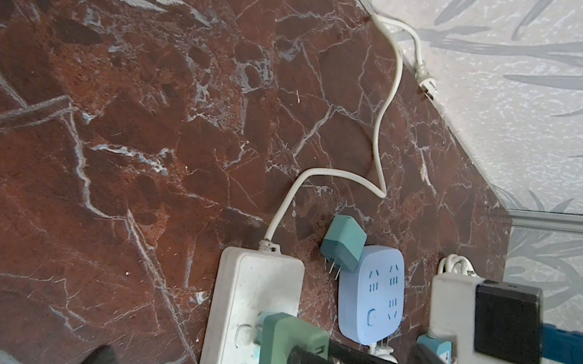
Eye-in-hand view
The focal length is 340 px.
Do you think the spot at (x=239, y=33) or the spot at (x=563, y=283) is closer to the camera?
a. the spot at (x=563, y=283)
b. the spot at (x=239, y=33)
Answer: b
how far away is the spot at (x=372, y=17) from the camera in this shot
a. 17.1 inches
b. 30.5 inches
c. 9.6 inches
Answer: a
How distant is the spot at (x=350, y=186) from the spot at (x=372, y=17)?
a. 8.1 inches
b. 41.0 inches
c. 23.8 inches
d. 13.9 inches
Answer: a
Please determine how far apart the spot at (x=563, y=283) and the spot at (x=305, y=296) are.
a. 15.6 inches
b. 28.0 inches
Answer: b
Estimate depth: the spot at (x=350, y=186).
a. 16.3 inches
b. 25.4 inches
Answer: a
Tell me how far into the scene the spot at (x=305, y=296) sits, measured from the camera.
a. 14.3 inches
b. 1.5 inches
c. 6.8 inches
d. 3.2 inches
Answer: a
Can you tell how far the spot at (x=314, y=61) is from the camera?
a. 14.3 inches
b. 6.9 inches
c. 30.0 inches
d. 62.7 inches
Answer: a
